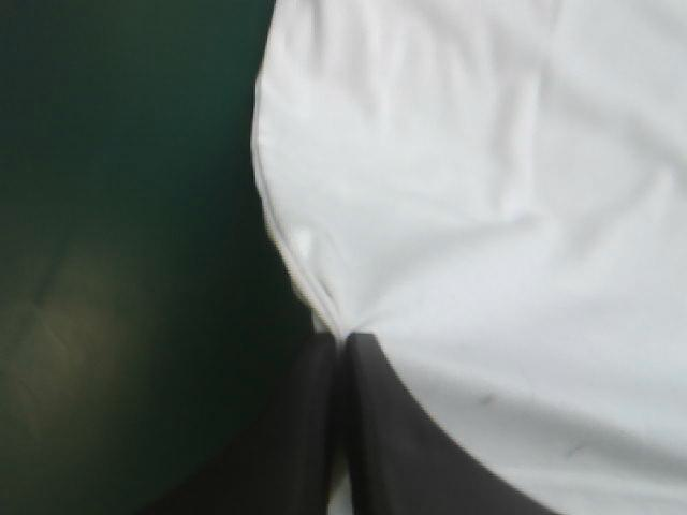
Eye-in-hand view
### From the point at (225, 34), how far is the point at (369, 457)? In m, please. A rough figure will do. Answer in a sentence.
The distance is about 0.21 m.

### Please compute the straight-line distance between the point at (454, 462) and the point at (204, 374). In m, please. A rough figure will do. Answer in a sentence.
That's roughly 0.16 m.

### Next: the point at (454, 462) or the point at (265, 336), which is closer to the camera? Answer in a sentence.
The point at (454, 462) is closest.

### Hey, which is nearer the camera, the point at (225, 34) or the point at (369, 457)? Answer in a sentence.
It looks like the point at (369, 457) is nearer.

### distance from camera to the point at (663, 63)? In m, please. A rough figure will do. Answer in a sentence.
It's roughly 0.25 m from the lens.

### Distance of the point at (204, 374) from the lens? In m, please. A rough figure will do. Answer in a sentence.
I'd estimate 0.22 m.

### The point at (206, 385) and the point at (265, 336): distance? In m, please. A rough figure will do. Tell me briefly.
Somewhere around 0.03 m.

